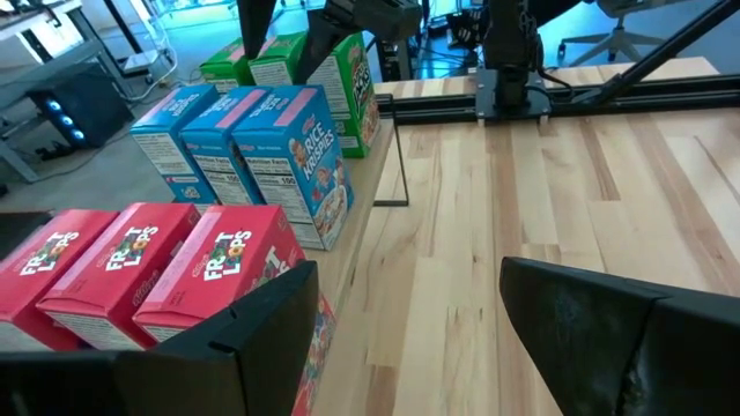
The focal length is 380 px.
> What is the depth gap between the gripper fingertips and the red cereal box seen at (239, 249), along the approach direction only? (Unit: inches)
2.4 in.
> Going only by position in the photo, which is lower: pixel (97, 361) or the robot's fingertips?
Pixel (97, 361).
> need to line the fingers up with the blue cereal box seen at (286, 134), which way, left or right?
Left.
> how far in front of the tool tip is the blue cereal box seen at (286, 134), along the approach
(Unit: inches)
6.3 in.
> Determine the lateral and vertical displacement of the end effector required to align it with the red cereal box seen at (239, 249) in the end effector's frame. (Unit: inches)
Left by 2.9 in, down by 0.8 in.
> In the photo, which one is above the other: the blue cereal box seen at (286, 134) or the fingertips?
The blue cereal box seen at (286, 134).
